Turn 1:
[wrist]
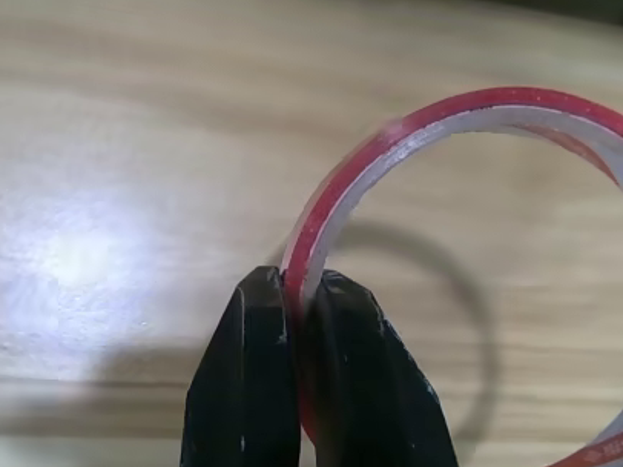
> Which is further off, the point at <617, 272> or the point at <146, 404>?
the point at <617, 272>
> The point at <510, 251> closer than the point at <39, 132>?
no
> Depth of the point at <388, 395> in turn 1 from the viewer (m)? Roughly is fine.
about 0.09 m
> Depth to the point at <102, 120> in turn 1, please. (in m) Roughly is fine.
about 0.19 m
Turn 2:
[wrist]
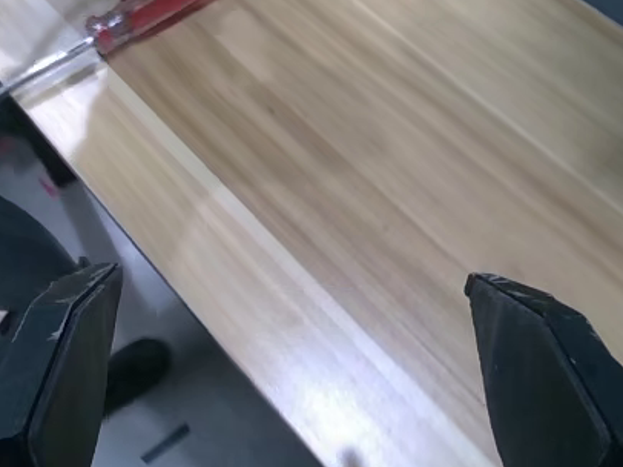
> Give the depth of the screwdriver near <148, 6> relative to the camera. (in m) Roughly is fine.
about 0.35 m
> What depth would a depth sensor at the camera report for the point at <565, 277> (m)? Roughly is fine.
about 0.30 m
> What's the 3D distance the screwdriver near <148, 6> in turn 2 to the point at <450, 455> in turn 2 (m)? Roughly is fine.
about 0.28 m
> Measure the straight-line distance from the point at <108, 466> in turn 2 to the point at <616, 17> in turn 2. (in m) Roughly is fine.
about 0.76 m
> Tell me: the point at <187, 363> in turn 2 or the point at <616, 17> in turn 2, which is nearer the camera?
the point at <616, 17> in turn 2
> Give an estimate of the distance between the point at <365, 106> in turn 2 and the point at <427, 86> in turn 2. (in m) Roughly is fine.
about 0.04 m
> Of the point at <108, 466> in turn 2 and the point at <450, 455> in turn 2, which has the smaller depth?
the point at <450, 455> in turn 2
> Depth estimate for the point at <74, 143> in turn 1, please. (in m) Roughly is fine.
about 0.19 m
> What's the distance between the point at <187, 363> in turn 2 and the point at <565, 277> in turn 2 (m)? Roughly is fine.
about 0.66 m
